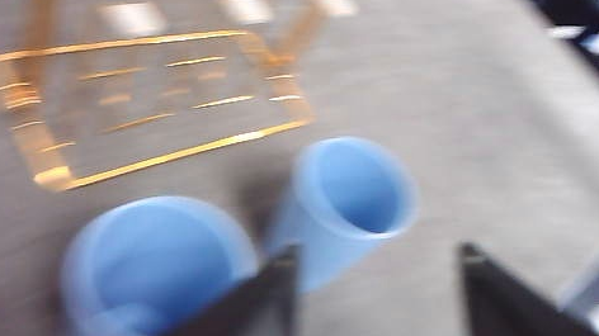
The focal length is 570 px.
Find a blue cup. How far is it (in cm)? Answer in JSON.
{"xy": [349, 199], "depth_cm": 44.6}
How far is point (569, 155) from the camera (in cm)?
76.3
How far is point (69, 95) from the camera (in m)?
0.45
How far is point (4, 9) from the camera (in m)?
0.47
